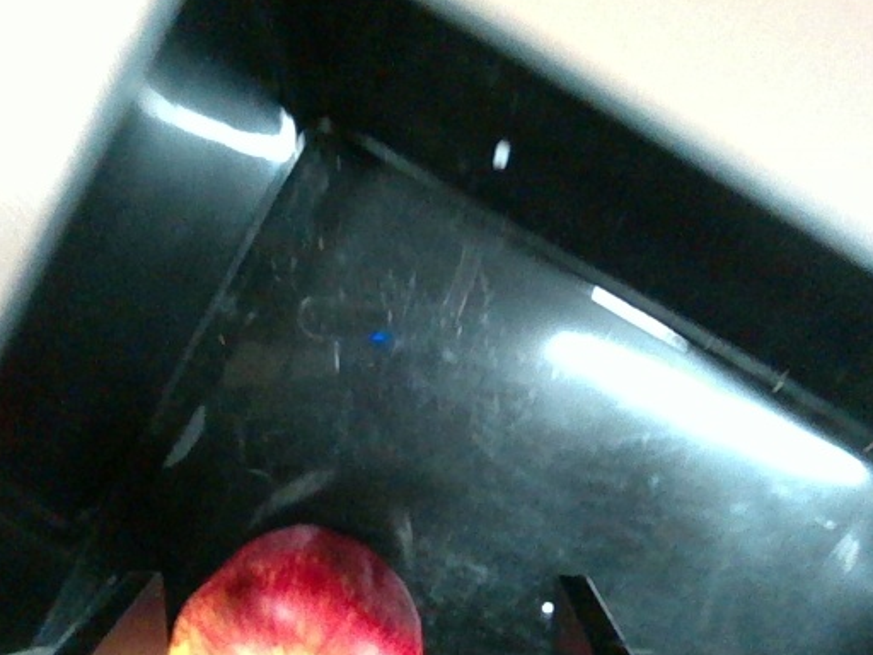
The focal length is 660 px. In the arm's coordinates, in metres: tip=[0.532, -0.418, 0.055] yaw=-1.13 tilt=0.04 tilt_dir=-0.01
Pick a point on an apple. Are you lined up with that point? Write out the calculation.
Apple: at (295, 650)
Where the gripper would land: (360, 605)
Gap right in the picture ≈ -0.015 m
Gap up in the picture ≈ -0.006 m
Picture right, in the arm's axes = (cos(yaw), sin(yaw)) = (cos(-1.13), sin(-1.13)) = (0.427, -0.904)
Picture up, in the arm's axes = (-sin(yaw), cos(yaw)) = (0.904, 0.427)
Move = gap right × picture right + gap up × picture up = -0.015 × (0.427, -0.904) + (-0.006) × (0.904, 0.427) = (-0.012, 0.011) m
Goal = tip + move = (0.532, -0.418) + (-0.012, 0.011) = (0.520, -0.407) m
Distance to move = √((-0.012)² + 0.011²) = 0.016 m
Lined up (within 0.02 m)? 0.016 < 0.02, so yes
